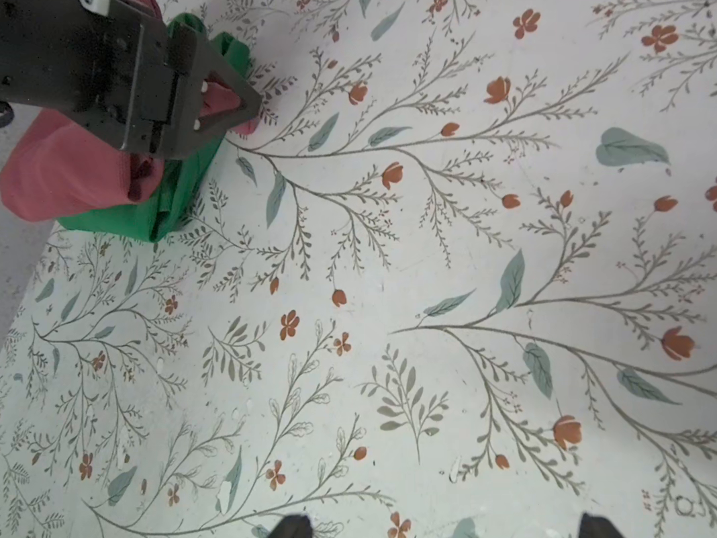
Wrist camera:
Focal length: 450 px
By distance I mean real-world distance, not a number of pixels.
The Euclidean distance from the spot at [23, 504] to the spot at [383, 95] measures 41.3 cm.
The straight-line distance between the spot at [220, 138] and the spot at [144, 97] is 13.5 cm.
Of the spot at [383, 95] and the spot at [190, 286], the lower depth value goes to the spot at [383, 95].
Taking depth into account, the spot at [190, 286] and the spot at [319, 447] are 17.4 cm apart.
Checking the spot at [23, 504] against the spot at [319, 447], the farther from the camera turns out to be the spot at [23, 504].
